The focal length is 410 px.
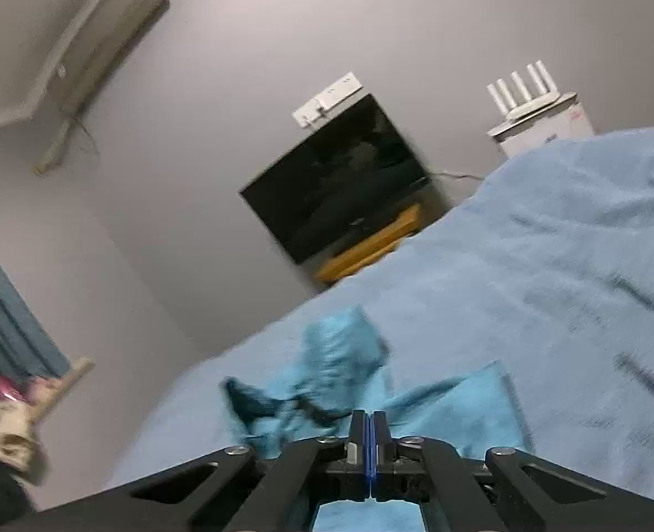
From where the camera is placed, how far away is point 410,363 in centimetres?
58.4

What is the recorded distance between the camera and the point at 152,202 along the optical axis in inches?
92.21

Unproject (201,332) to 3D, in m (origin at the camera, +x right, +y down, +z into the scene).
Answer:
(-0.804, 0.402, 2.574)

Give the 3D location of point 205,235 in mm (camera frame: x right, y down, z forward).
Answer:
(-690, -184, 2312)

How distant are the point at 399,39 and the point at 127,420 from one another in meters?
2.36

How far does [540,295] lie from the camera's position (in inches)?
19.54

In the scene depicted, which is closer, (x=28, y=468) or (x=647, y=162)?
(x=647, y=162)

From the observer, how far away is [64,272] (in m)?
2.19

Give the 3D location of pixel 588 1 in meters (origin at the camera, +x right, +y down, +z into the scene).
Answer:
(1.075, -1.220, 1.293)

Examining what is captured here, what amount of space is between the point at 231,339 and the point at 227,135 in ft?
3.98

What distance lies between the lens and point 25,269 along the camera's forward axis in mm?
1995

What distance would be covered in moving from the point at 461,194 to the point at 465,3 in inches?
35.14

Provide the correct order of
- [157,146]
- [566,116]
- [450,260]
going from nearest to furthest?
[450,260] → [566,116] → [157,146]

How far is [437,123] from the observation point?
5.678 feet

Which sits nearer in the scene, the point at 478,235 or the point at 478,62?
the point at 478,235

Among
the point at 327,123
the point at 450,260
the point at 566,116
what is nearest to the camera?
the point at 450,260

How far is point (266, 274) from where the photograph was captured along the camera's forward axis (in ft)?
7.48

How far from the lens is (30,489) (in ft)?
4.67

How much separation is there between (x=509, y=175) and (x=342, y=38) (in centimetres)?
125.0

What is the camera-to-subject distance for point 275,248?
2.20m

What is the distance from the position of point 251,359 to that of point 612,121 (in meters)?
1.73

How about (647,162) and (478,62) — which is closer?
(647,162)

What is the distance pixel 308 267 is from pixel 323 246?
25.6 centimetres
